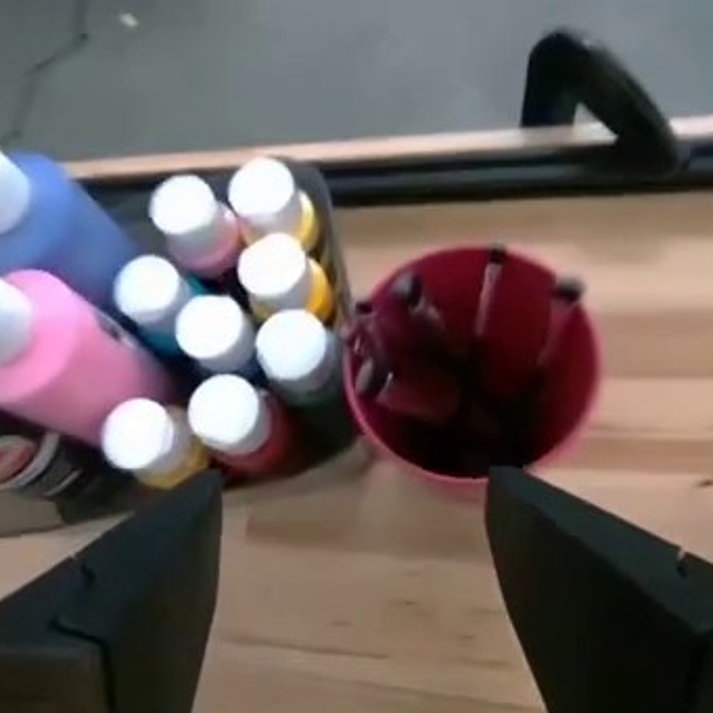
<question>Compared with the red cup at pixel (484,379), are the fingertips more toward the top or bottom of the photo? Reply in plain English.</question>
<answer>The fingertips are closer to the bottom edge than the red cup at pixel (484,379).</answer>
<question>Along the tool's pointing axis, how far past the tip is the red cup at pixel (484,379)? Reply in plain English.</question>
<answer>Projected onto the approach axis, the distance from the fingertips to the red cup at pixel (484,379) comes to 0.145 metres.</answer>
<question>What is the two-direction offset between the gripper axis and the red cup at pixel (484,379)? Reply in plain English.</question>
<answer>The sideways and vertical offset from the gripper's axis to the red cup at pixel (484,379) is 0.058 metres right and 0.036 metres down.</answer>
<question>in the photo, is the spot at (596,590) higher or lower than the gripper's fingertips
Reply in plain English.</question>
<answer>In the photo, the spot at (596,590) appears lower than the gripper's fingertips.</answer>
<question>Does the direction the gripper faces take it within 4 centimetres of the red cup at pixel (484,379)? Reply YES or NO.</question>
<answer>NO</answer>
